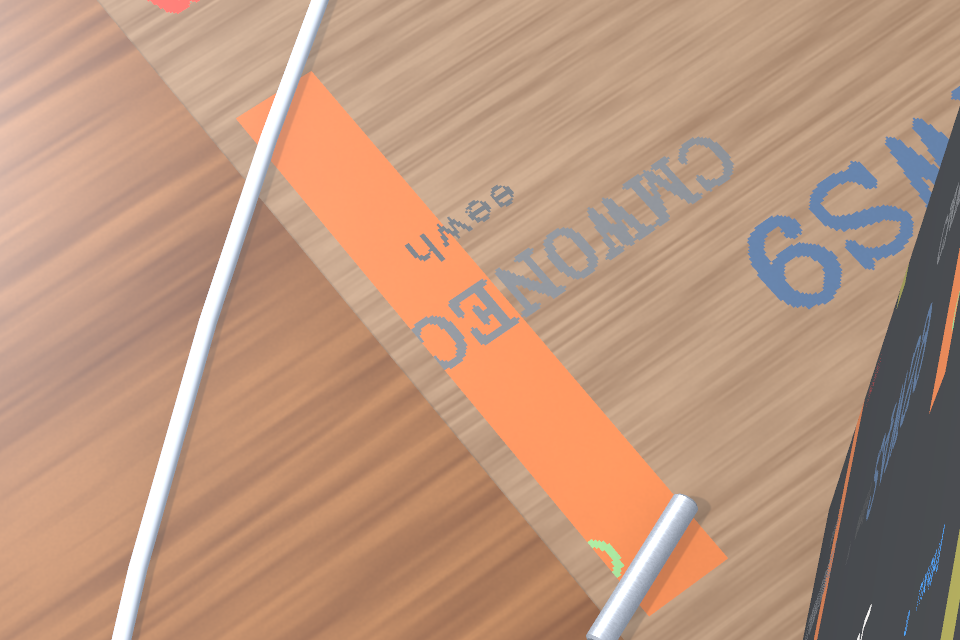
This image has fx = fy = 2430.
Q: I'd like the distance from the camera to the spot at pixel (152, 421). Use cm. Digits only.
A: 47.7
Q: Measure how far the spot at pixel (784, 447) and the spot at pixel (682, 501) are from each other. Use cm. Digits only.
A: 2.6
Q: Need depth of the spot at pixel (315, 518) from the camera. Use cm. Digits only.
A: 46.7
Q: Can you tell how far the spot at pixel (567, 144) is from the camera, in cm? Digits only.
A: 50.5
